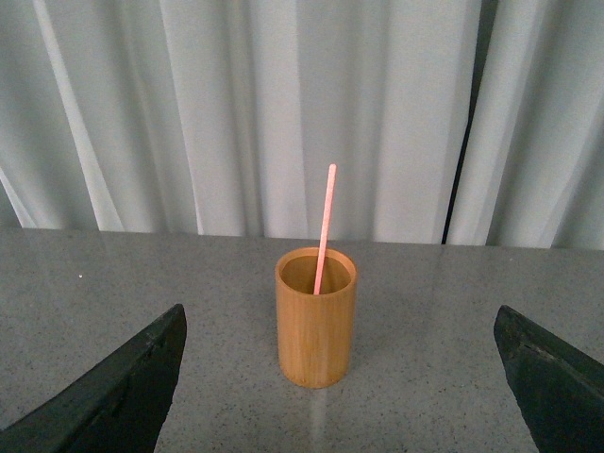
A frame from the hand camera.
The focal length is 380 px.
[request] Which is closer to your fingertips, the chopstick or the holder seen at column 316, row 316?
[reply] The holder
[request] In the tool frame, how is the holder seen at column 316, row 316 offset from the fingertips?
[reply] Right 0.004 m, down 0.172 m, forward 0.185 m
